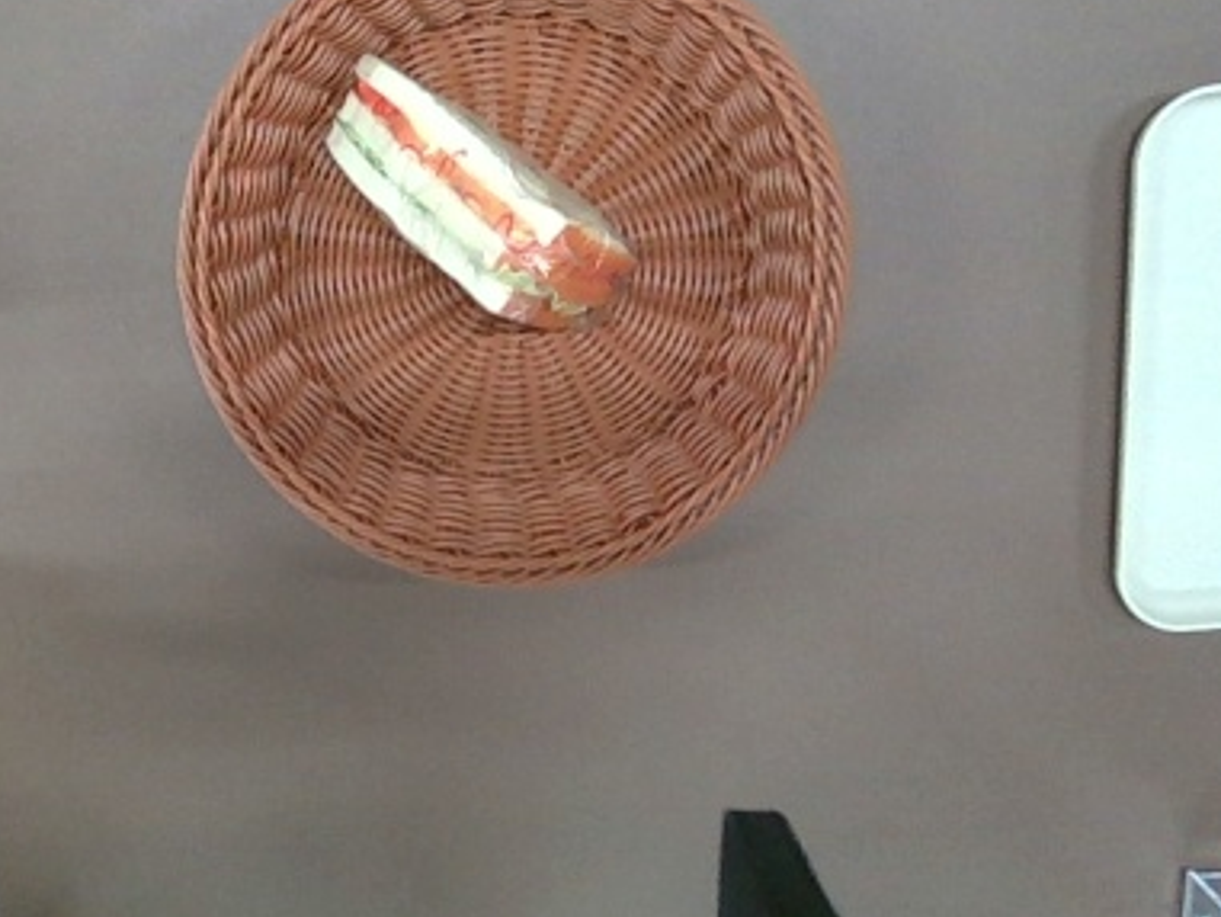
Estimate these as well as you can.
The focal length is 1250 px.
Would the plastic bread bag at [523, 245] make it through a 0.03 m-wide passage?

Nope

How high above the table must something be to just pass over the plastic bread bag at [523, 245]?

~0.133 m

